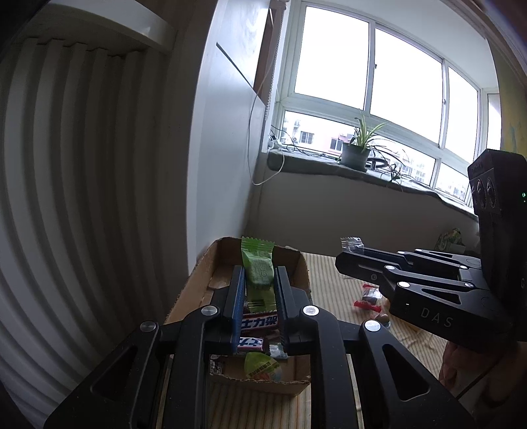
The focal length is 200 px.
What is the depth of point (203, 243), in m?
0.333
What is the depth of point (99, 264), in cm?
22.9
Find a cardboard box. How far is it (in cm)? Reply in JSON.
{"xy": [213, 271], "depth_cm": 35.7}
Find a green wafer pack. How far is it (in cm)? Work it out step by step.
Position in the image: (257, 252)
Opposite edges: (257, 239), (259, 312)
Apparent size = sqrt((259 - 257)^2 + (312 - 239)^2) = 73 px
Physical size ≈ 4.5 cm
Depth = focal length * physical size / apparent size = 200 * 4.5 / 73 = 12.3 cm
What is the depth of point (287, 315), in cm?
7.5
